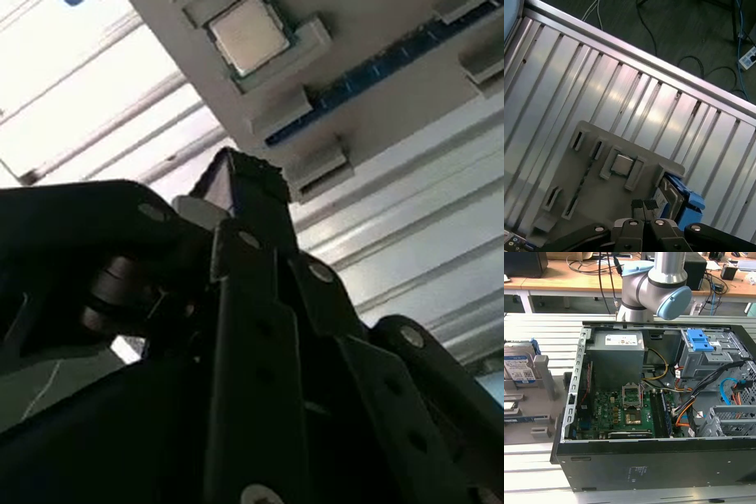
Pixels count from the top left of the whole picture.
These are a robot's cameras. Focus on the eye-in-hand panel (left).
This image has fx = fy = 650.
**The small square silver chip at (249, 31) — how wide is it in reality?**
32 mm.

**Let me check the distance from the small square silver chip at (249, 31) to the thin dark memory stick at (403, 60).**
78 mm.

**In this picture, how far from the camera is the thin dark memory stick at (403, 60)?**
324 mm.

